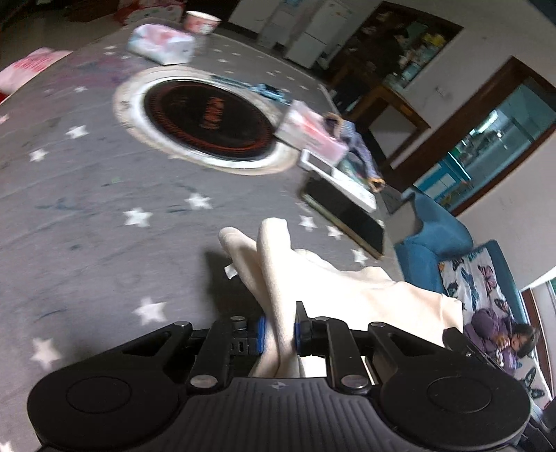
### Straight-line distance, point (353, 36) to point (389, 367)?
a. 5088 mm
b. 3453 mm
a

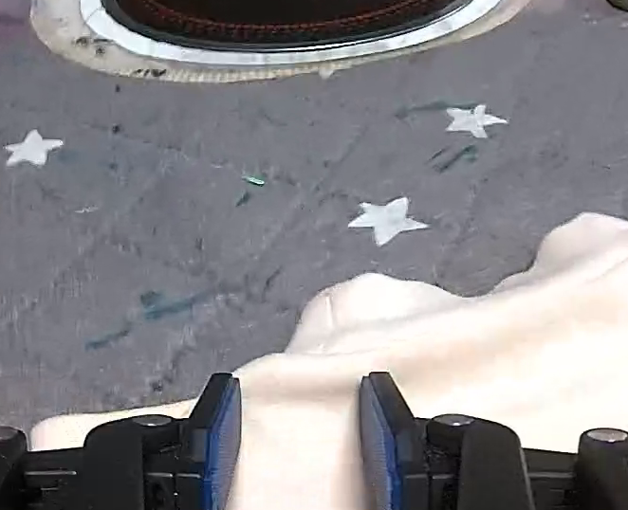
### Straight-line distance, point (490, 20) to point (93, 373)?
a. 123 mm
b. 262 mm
b

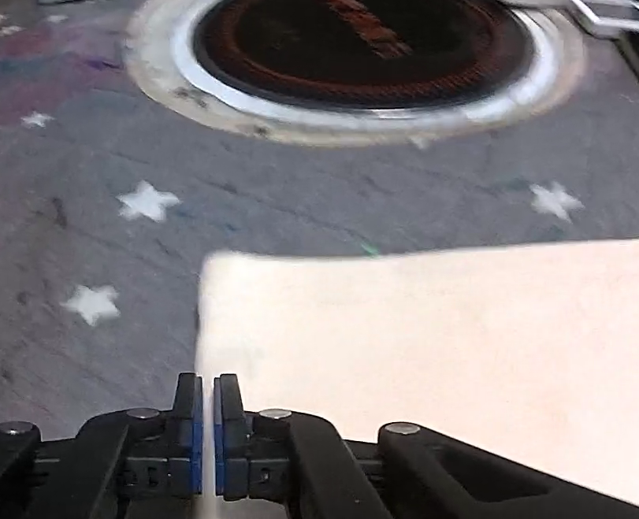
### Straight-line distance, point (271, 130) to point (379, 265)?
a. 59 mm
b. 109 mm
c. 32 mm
b

